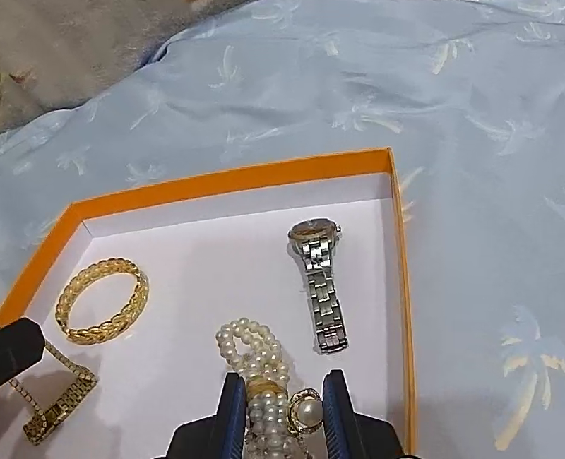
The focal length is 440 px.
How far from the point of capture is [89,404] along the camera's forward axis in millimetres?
178

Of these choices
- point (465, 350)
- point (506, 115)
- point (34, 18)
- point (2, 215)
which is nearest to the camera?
point (465, 350)

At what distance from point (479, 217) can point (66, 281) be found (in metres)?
0.24

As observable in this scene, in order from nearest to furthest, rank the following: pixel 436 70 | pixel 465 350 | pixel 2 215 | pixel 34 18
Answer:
pixel 465 350 < pixel 436 70 < pixel 2 215 < pixel 34 18

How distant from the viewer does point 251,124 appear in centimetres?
32.6

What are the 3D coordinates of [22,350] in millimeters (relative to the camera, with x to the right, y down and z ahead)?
(-100, 44, 141)

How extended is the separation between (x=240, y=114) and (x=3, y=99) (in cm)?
37.5

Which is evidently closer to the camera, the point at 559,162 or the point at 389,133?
the point at 559,162

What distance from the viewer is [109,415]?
0.17 metres

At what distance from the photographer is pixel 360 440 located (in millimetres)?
82

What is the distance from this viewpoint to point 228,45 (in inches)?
14.58

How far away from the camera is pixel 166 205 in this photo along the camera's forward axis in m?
0.26

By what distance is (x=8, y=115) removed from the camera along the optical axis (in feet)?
1.63

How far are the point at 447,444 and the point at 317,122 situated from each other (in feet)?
0.78

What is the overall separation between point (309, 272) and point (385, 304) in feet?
0.12

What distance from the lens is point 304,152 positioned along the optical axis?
0.29 m

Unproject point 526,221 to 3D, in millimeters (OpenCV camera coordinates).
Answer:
(122, -7, 195)

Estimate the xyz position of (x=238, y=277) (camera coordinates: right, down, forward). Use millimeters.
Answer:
(-22, 24, 216)

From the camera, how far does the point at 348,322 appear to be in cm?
17.8

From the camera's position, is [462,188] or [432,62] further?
[432,62]

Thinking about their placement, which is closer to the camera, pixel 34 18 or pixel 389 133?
pixel 389 133

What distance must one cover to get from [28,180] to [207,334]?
297mm

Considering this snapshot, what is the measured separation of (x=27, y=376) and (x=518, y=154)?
12.07 inches
